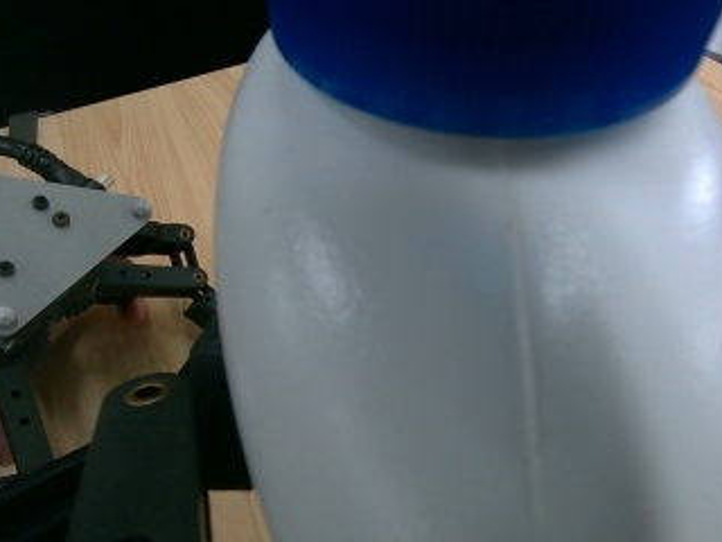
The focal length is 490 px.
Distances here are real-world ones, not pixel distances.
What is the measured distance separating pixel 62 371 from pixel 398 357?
258mm

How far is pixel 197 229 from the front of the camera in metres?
0.323

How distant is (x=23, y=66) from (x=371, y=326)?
1214 millimetres

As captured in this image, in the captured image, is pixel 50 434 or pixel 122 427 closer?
pixel 122 427

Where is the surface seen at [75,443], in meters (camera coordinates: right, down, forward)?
(-0.134, 0.081, 0.234)

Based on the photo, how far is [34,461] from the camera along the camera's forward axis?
0.174 metres

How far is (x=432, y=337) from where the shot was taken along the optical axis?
0.060 metres

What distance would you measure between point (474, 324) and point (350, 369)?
0.016 m

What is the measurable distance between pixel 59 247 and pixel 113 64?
1.086 metres

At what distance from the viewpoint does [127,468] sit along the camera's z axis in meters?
0.062

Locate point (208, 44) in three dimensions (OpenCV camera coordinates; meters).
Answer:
(-0.341, -0.509, 1.107)

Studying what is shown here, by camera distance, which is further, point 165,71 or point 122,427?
point 165,71

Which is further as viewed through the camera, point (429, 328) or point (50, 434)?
point (50, 434)

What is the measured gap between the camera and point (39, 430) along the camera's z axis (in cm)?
17.9

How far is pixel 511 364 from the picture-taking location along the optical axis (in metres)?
0.058

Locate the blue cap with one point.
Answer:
[495,57]

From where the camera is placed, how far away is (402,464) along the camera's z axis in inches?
2.25

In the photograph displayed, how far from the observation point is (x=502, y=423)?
0.186 ft
